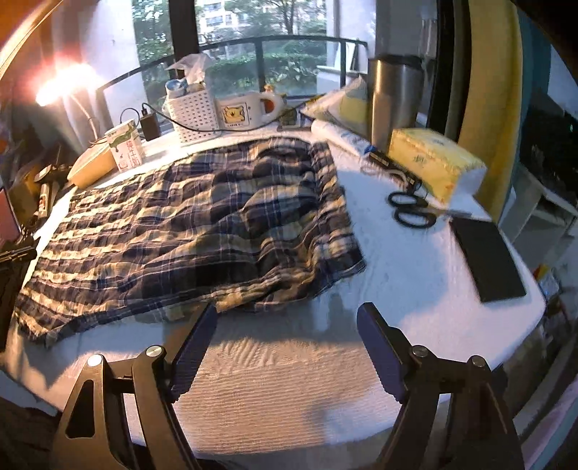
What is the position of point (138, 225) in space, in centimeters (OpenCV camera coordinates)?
(-16.6, -2.5, 20.9)

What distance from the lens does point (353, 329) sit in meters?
0.140

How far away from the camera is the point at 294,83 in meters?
1.851

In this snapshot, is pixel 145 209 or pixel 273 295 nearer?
pixel 273 295

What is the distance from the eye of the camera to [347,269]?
151mm

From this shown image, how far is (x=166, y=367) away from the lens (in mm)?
63

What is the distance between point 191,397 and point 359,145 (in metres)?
0.359

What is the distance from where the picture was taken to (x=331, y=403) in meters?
0.109

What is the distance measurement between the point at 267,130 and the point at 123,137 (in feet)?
1.028

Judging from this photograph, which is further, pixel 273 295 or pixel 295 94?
pixel 295 94

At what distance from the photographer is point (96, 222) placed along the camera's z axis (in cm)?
24.0

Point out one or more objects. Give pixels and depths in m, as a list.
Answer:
- white table (289, 379): 0.122 m

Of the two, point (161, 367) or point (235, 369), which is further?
point (235, 369)

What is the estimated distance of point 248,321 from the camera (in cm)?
15.1

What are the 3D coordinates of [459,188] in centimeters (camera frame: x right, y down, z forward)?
(20.3, -7.0, 19.6)

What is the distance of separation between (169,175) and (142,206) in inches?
2.15

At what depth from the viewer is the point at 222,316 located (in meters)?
0.155

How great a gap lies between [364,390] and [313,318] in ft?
0.204
